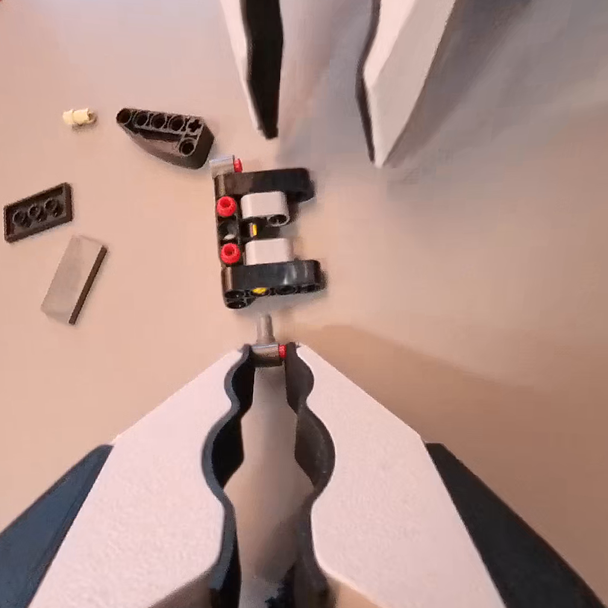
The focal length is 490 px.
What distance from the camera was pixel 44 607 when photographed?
0.184ft

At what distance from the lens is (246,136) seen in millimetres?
187

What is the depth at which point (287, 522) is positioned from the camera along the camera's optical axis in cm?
13.6

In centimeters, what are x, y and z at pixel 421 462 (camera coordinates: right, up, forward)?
(2.2, -3.0, 8.8)

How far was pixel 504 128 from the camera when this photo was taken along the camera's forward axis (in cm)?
16.2

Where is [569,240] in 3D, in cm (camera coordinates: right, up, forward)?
(7.2, 1.5, 14.5)

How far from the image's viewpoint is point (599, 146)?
0.500ft

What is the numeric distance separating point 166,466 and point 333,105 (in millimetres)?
140

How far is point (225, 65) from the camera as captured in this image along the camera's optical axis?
0.200m

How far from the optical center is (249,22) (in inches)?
5.82

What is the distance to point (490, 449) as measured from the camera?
5.13 inches

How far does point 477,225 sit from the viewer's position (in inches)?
6.04

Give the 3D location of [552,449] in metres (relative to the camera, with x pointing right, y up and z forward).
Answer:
(0.065, -0.039, 0.127)
